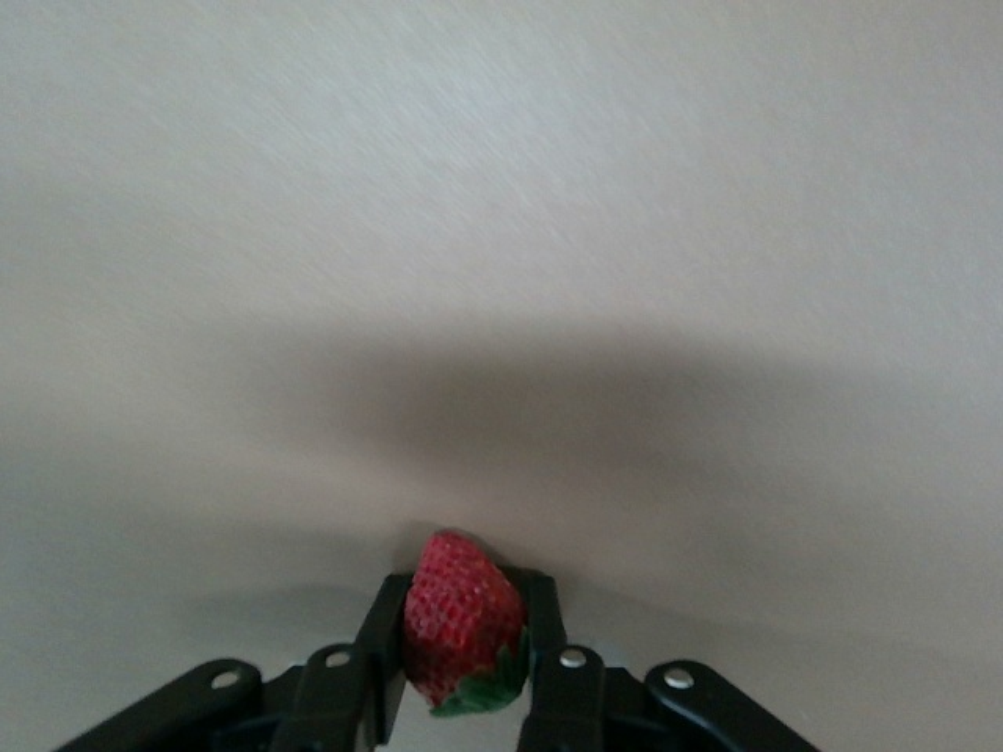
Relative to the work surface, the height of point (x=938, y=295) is 0 mm.
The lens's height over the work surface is 139 mm.
